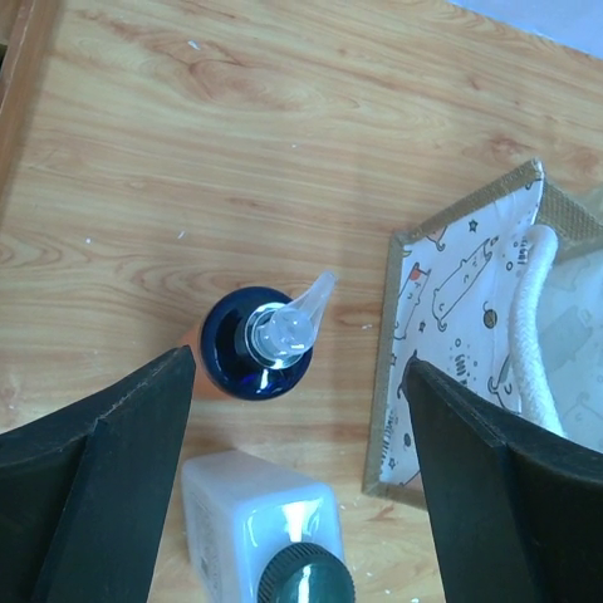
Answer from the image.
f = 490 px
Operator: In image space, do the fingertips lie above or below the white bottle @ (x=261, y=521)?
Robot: above
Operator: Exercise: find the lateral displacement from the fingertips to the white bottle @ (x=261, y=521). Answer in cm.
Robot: left 1.4 cm
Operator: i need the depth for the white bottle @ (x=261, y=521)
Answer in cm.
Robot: 19.2 cm
